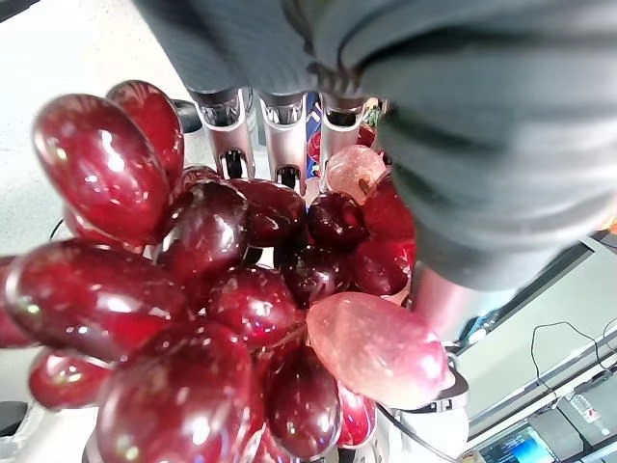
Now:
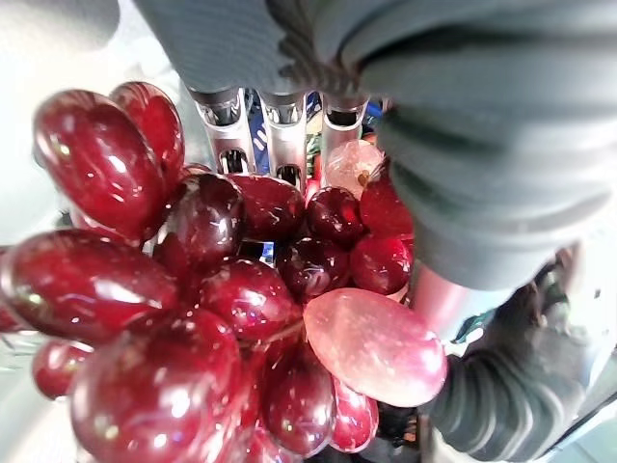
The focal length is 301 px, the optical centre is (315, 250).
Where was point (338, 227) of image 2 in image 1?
moved
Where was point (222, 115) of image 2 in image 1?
on the gripper
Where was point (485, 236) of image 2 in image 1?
on the gripper
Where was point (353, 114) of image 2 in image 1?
on the gripper
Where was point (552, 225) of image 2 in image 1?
on the gripper
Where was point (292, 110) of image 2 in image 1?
on the gripper
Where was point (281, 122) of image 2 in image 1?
on the gripper
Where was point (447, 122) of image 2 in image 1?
on the gripper
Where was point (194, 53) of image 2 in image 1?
on the gripper
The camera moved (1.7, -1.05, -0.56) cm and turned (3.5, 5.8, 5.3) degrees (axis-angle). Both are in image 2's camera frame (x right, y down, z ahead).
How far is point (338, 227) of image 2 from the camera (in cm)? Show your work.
Same point in image 1: it moved, so can't triangulate
Depth ≈ 9.7 cm
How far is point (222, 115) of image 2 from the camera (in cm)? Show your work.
Same point in image 1: it moves with the camera, so can't triangulate
Depth ≈ 12.2 cm
